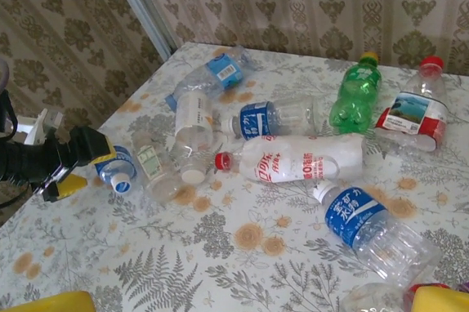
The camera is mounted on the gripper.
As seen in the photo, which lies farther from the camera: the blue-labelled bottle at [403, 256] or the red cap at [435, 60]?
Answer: the red cap
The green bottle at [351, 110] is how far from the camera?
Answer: around 46.7 centimeters
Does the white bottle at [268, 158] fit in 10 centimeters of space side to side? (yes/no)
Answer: yes
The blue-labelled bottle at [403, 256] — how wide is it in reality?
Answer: around 6.0 centimeters
